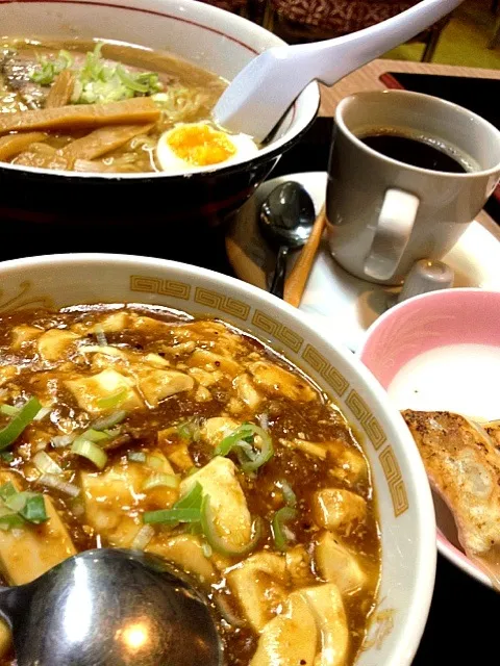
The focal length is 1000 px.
Operator: what depth is the mug handle at column 391, row 233 at
Tell me briefly.
Robot: It's 48.3 centimetres away.
Operator: Depth estimate for the metal spoon at column 285, row 225, please. Tell me briefly.
Robot: It's about 53.2 centimetres away.
Operator: Where along the depth axis is the sliced green onion at column 220, row 540, counting from the camera? Tell me briefly.
Robot: The camera is 34.8 centimetres from the sliced green onion at column 220, row 540.
Operator: does the black coffee sit further than 100 centimetres away from the lens
Yes or no?
Robot: No
Operator: If I'm looking through this camera, how far away is pixel column 226, row 245? Tell me briefly.
Robot: I'd estimate 51.7 centimetres.
